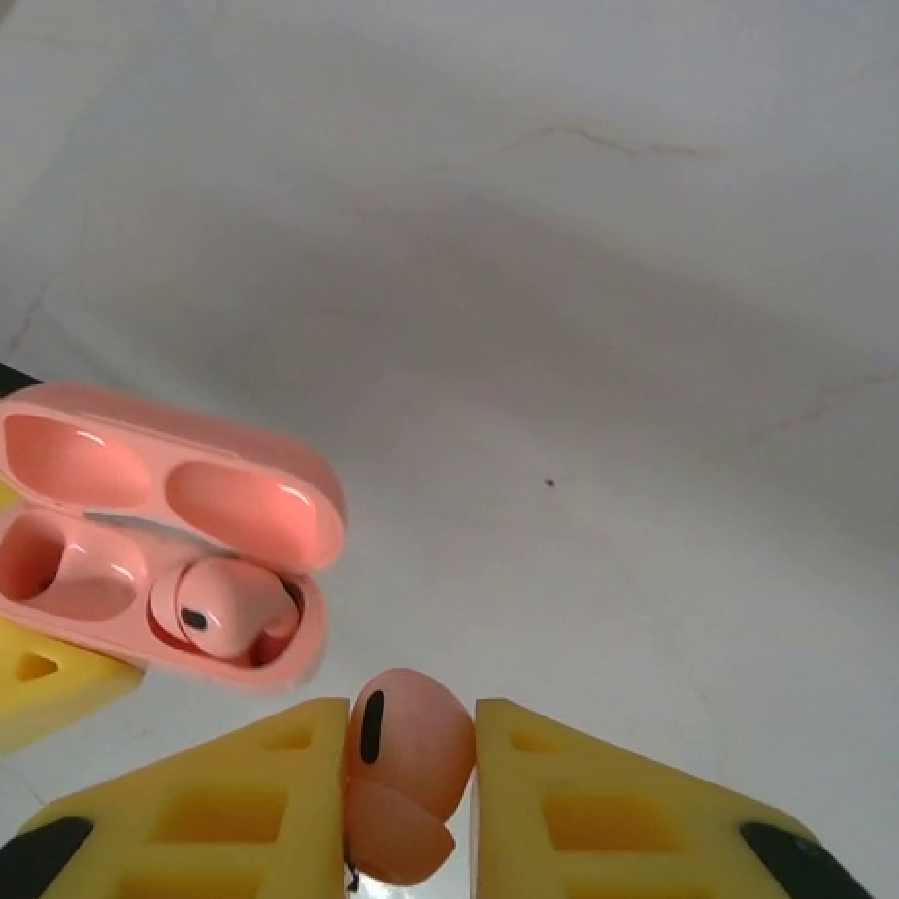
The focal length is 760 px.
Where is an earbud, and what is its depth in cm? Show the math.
Location: (222, 602)
Opposite edges: (173, 570), (277, 637)
Span in pixels = √((277 - 173)² + (637 - 570)²) = 124 px
Actual span ≈ 1.9 cm
Distance from the camera = focal length × actual span / span in pixels = 760 × 1.9 / 124 = 11.6 cm
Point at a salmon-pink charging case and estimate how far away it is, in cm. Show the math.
Location: (136, 486)
Opposite edges: (119, 655), (184, 410)
Span in pixels = √((184 - 119)² + (655 - 410)²) = 253 px
Actual span ≈ 4.0 cm
Distance from the camera = focal length × actual span / span in pixels = 760 × 4.0 / 253 = 12.0 cm
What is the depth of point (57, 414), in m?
0.115
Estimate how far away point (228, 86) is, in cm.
39.8
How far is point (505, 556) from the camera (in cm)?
27.3
